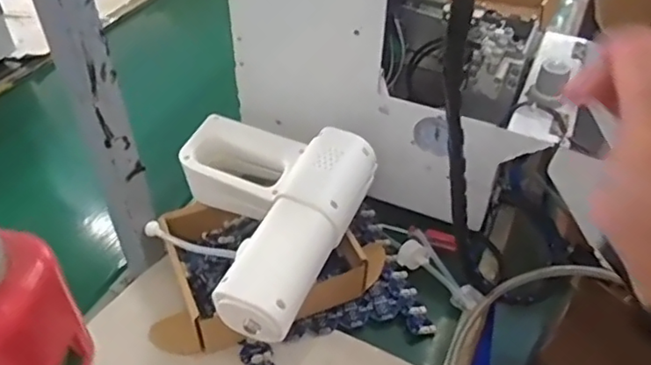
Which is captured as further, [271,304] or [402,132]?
[402,132]

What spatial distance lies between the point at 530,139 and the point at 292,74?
0.248m

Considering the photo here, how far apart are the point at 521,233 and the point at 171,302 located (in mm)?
451

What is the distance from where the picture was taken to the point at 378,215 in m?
0.636

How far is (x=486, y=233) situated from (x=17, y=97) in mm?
742

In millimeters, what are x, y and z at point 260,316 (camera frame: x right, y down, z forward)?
(-49, 101, 430)

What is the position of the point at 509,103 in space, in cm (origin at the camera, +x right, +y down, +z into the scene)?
(18.9, -8.2, 58.2)

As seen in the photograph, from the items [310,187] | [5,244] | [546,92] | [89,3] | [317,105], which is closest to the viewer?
[5,244]

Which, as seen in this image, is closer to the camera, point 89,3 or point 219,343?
point 89,3

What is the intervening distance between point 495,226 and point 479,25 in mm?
216

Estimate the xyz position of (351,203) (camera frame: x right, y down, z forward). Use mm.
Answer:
(24, 19, 515)

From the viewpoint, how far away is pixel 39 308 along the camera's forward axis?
5.81 inches

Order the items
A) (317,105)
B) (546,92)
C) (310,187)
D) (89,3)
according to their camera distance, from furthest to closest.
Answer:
(317,105) → (546,92) → (310,187) → (89,3)

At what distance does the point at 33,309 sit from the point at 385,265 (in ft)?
1.518

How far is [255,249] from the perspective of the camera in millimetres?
463

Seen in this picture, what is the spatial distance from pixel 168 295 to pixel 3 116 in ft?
1.714

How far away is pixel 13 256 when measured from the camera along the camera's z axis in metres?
0.142

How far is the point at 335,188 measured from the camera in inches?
19.94

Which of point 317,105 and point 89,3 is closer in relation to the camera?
point 89,3

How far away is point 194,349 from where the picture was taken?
51.5 centimetres

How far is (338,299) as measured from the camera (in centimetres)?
53.0

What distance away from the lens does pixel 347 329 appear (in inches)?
21.10

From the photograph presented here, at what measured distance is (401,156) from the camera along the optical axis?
0.595 m
